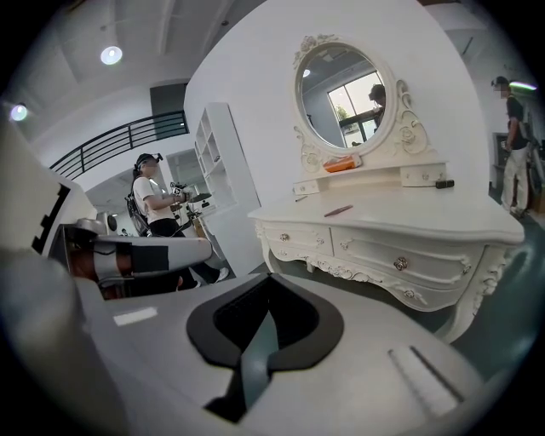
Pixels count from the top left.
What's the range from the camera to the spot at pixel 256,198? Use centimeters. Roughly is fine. 140 centimeters or so.
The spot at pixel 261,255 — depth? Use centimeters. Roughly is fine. That's 150 centimeters.
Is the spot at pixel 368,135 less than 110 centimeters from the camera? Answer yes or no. Yes.
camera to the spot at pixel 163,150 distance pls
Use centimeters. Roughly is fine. I'd estimate 234 centimeters.
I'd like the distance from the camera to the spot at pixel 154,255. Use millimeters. Its depth is about 75 millimeters.
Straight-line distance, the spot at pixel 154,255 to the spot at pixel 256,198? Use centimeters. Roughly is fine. Roughly 135 centimeters.
